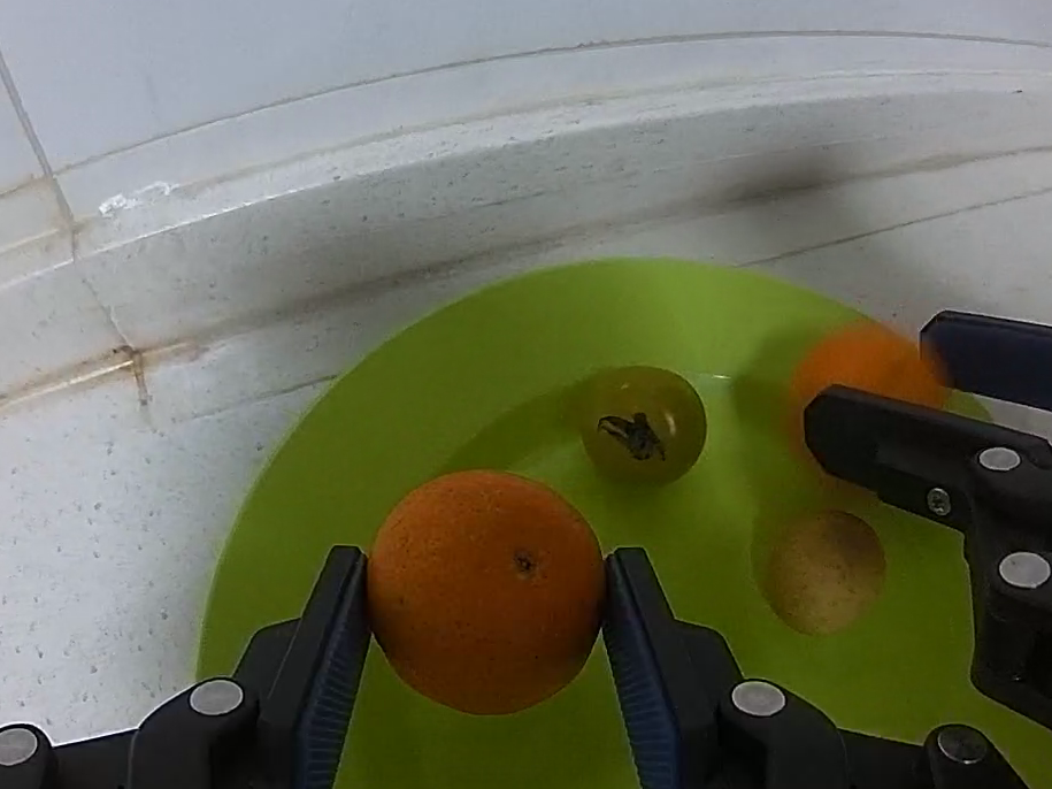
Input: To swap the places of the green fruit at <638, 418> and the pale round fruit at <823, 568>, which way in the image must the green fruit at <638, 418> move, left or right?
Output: right
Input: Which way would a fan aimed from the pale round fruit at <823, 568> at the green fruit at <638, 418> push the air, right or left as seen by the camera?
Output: left
